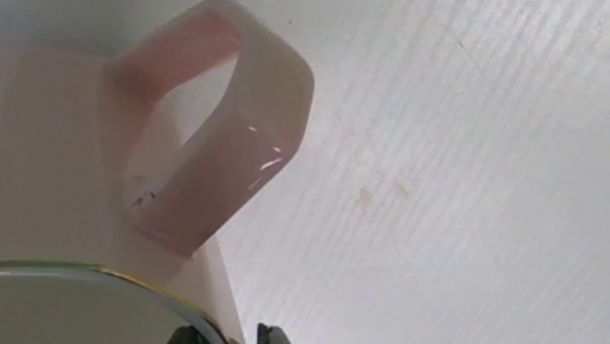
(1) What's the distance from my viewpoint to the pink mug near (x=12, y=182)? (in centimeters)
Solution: Around 12.6 centimeters.
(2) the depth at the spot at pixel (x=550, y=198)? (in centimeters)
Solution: 23.3 centimeters.
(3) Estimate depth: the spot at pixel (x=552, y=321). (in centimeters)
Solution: 25.5 centimeters or so.
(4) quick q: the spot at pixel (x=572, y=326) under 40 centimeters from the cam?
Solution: Yes
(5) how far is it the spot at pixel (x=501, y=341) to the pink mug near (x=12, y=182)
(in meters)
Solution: They're about 0.189 meters apart.
